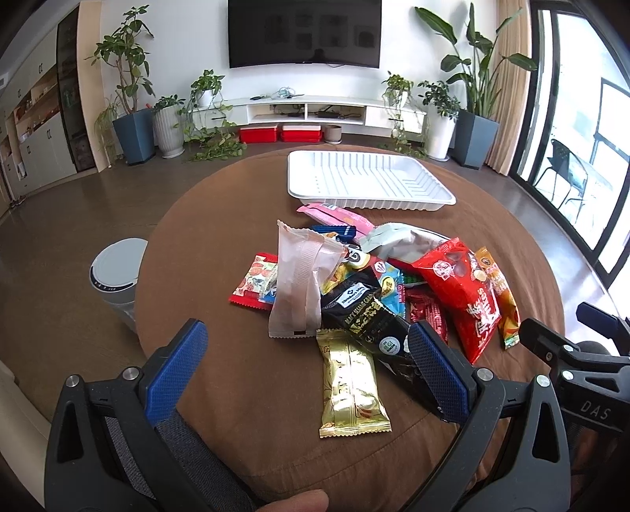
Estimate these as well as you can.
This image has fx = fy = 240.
Question: Compare the black packet at x=365, y=315 with the spot at x=269, y=301: which one is closer to the camera?
(A) the spot at x=269, y=301 (B) the black packet at x=365, y=315
Answer: B

Question: Which one is more distant from the lens: the gold bar packet at x=350, y=386 or the empty white plastic tray at x=368, y=181?
(A) the gold bar packet (B) the empty white plastic tray
Answer: B

Question: Kindly provide the distance between the empty white plastic tray at x=368, y=181 and the black packet at x=365, y=315.
(A) 70.5 centimeters (B) 31.8 centimeters (C) 47.4 centimeters
Answer: B

Question: Checking: how far is the spot at x=146, y=210 from my camera right now?
(A) 241.1 centimeters (B) 144.7 centimeters (C) 401.8 centimeters (D) 669.5 centimeters
Answer: B

Question: Which is at less depth: the white pouch at x=299, y=284 or the grey round bin at x=116, y=271?
(A) the white pouch (B) the grey round bin
Answer: A

Question: Give me the direct distance from the round brown table at x=236, y=394 to the spot at x=146, y=210.
(A) 175.7 centimeters (B) 83.6 centimeters (C) 369.3 centimeters (D) 39.8 centimeters
Answer: A

Question: what is distance of the round brown table at x=236, y=394 to the camera
(A) 15.5 centimeters (B) 2.2 centimeters (C) 8.1 centimeters (D) 4.2 centimeters
Answer: A

Question: Give me the depth of the spot at x=261, y=422.
(A) 8.1 centimeters (B) 14.0 centimeters
Answer: B

